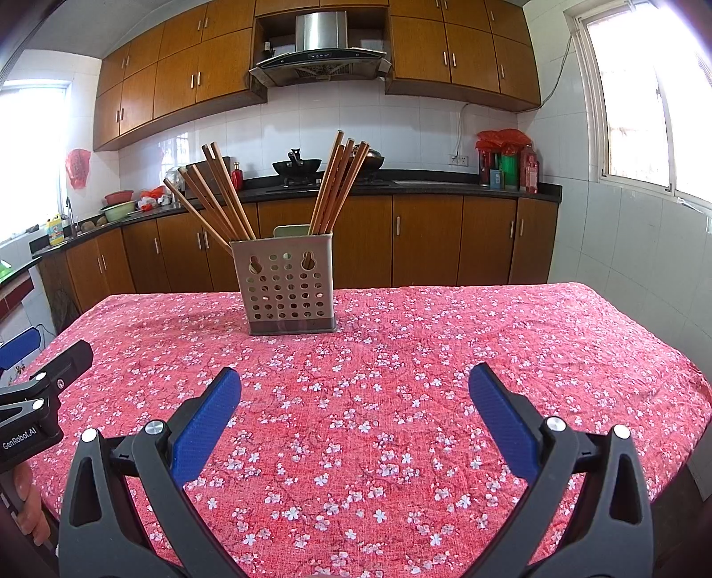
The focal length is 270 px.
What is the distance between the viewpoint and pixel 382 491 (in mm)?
171

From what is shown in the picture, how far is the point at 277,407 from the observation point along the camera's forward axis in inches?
10.06

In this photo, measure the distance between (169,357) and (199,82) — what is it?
1.948 m

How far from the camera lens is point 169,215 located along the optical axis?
142.6 centimetres

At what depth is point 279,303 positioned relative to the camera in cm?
36.8

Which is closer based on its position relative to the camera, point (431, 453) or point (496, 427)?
point (496, 427)

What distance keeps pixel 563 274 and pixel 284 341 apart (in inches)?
74.03

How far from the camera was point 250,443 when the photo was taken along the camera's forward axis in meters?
0.210

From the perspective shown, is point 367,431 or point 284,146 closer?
point 367,431

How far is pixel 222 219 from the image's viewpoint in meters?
0.301

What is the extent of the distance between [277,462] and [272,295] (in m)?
0.223

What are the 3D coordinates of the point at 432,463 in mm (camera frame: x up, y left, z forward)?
(-148, -65, 192)

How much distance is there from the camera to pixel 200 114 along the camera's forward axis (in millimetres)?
1560

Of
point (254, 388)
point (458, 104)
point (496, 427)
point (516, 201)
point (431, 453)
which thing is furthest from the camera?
point (458, 104)

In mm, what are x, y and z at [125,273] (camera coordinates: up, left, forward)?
(114, 1709, 1504)

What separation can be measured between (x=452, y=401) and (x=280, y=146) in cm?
207.0

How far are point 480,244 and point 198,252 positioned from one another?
1763 millimetres

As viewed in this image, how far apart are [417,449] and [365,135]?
2038mm

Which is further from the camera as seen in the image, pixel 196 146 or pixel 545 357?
pixel 196 146

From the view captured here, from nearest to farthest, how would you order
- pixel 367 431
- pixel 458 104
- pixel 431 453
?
1. pixel 431 453
2. pixel 367 431
3. pixel 458 104

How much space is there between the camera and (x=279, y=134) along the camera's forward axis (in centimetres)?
177.6

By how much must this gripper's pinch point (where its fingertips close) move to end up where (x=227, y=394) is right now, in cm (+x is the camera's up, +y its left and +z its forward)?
(-0.5, 5.2, -3.5)

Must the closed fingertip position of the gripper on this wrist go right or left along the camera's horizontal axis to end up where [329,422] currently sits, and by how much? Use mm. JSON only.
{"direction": "left", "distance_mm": 26}

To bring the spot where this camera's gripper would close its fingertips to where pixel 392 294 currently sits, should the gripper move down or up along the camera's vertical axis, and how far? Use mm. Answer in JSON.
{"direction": "up", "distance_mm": 27}

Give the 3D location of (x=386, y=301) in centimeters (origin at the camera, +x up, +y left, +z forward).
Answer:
(-2.2, -5.4, 47.8)

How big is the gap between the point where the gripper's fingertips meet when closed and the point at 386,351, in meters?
0.225

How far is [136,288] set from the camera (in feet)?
5.339
